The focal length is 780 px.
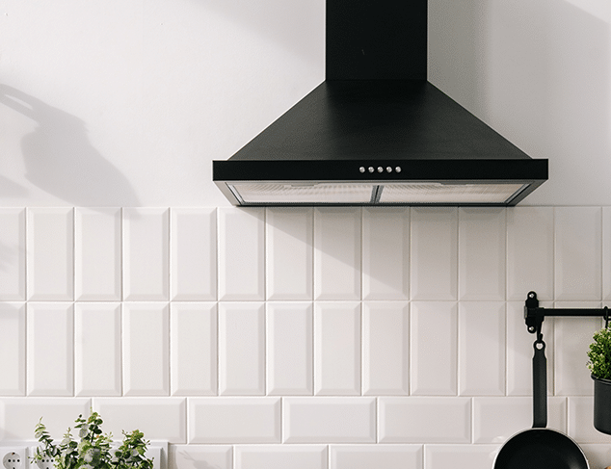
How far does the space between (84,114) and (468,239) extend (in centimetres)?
107

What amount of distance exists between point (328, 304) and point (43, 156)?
2.77 ft

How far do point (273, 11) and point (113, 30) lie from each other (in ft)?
1.40

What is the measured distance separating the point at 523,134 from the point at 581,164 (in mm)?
172

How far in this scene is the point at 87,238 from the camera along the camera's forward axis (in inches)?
83.2

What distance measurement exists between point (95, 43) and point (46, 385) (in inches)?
35.8

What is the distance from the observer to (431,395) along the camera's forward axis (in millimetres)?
1997

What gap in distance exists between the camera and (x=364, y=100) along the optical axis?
6.23ft

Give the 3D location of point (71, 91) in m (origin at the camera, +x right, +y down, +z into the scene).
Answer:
(-0.61, -0.37, 2.16)

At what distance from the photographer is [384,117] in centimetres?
180

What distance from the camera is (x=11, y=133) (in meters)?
2.16

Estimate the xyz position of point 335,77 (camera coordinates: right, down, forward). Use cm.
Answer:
(8, -39, 198)

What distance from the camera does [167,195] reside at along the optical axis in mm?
2113

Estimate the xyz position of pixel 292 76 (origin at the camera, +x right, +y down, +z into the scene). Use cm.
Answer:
(-3, -42, 211)

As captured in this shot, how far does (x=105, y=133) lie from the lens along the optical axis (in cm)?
214

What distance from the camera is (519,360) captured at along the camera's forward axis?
6.53ft

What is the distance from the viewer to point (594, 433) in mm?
1947

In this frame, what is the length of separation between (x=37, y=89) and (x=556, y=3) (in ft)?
4.57
